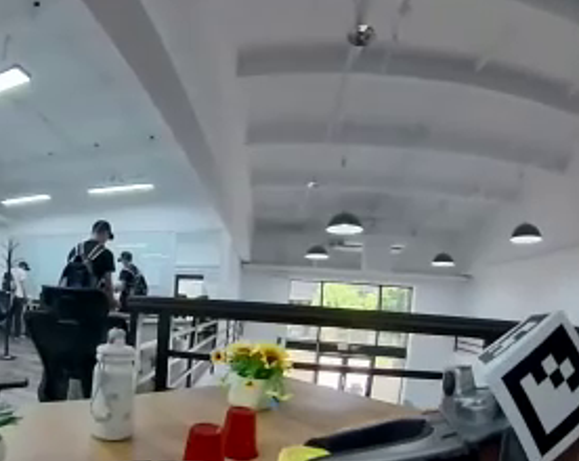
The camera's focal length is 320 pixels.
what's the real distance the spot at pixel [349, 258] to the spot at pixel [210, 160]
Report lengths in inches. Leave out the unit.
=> 192.3
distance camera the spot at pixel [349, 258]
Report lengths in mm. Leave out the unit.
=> 6971
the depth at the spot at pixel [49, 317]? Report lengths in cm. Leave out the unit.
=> 105.7
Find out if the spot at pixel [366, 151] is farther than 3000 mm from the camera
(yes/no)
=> yes
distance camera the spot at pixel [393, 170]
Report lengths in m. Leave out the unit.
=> 5.951
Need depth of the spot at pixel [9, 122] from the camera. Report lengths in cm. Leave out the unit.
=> 336.0
